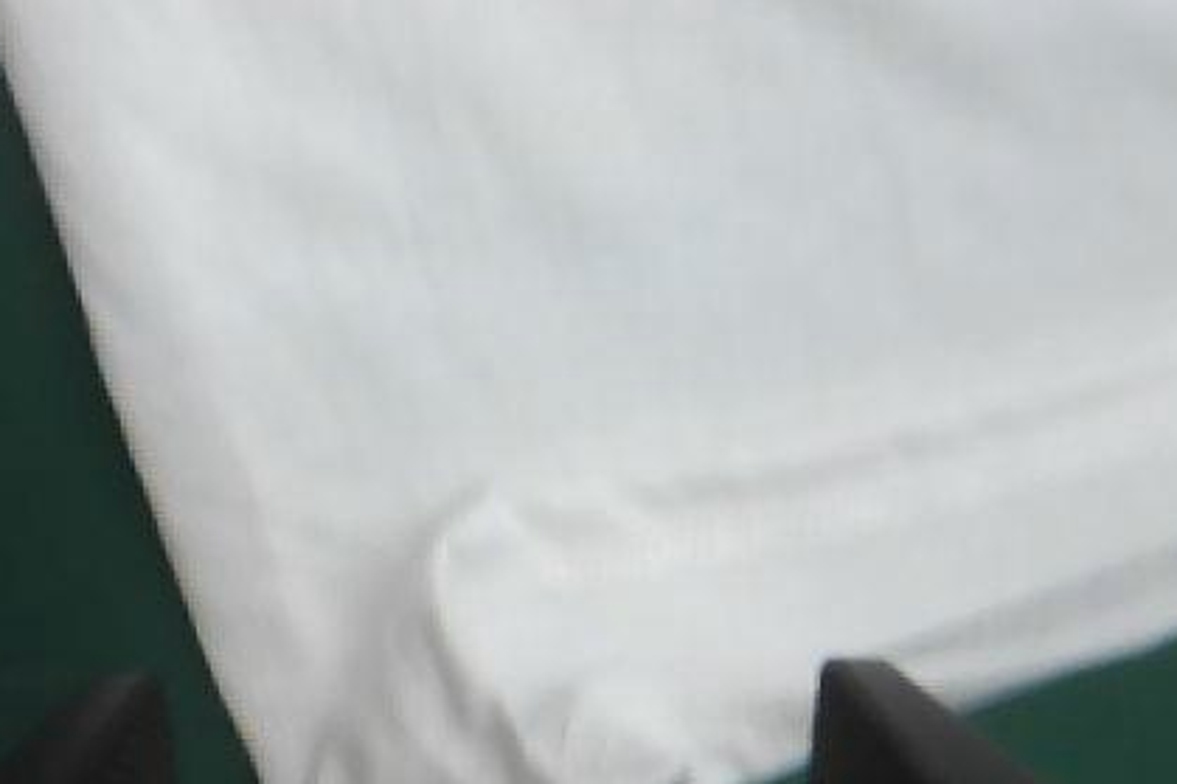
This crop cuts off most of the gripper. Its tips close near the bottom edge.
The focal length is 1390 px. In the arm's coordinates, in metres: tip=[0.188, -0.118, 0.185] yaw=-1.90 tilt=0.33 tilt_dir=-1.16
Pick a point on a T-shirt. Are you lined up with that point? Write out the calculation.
T-shirt: pixel (720, 217)
Spot straight below the gripper: (326, 510)
Gap right in the image ≈ 0.068 m
Gap up in the image ≈ 0.044 m
Image right, in the arm's axes = (cos(yaw), sin(yaw)) = (cos(-1.90), sin(-1.90)) = (-0.323, -0.946)
Image up, in the arm's axes = (-sin(yaw), cos(yaw)) = (0.946, -0.323)
Move = gap right * image right + gap up * image up = 0.068 * (-0.323, -0.946) + 0.044 * (0.946, -0.323) = (0.020, -0.079) m
New position = tip + move = (0.188, -0.118) + (0.020, -0.079) = (0.208, -0.197) m
Length of the move = sqrt(0.020^2 + (-0.079)^2) = 0.081 m
Lined up (within 0.02 m)? 0.081 >= 0.02, so no
